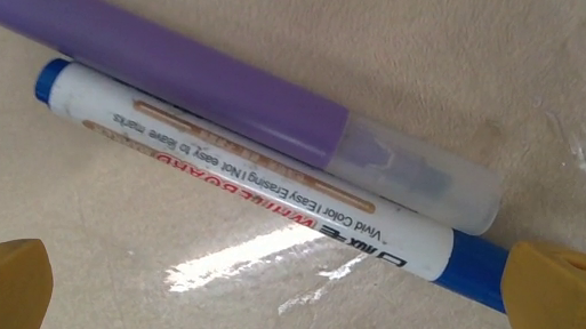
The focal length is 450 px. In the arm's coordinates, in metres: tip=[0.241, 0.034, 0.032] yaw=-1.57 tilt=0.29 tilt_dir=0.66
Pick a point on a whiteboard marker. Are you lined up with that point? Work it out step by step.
Whiteboard marker: at (242, 184)
Spot straight below the gripper: (292, 210)
Gap right in the picture ≈ -0.009 m
Gap up in the picture ≈ 0.013 m
Picture right, in the arm's axes = (cos(yaw), sin(yaw)) = (cos(-1.57), sin(-1.57)) = (0.001, -1.000)
Picture up, in the arm's axes = (-sin(yaw), cos(yaw)) = (1.000, 0.001)
Move = gap right × picture right + gap up × picture up = -0.009 × (0.001, -1.000) + 0.013 × (1.000, 0.001) = (0.013, 0.009) m
New position = tip + move = (0.241, 0.034) + (0.013, 0.009) = (0.254, 0.043) m
Distance to move = √(0.013² + 0.009²) = 0.016 m
Lined up (within 0.02 m)? 0.016 < 0.02, so yes
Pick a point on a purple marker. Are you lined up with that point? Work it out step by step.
Purple marker: at (162, 73)
Spot straight below the gripper: (292, 210)
Gap right in the picture ≈ -0.026 m
Gap up in the picture ≈ 0.038 m
Picture right, in the arm's axes = (cos(yaw), sin(yaw)) = (cos(-1.57), sin(-1.57)) = (0.001, -1.000)
Picture up, in the arm's axes = (-sin(yaw), cos(yaw)) = (1.000, 0.001)
Move = gap right × picture right + gap up × picture up = -0.026 × (0.001, -1.000) + 0.038 × (1.000, 0.001) = (0.038, 0.026) m
New position = tip + move = (0.241, 0.034) + (0.038, 0.026) = (0.279, 0.060) m
Distance to move = √(0.038² + 0.026²) = 0.046 m
Lined up (within 0.02 m)? 0.046 ≥ 0.02, so no
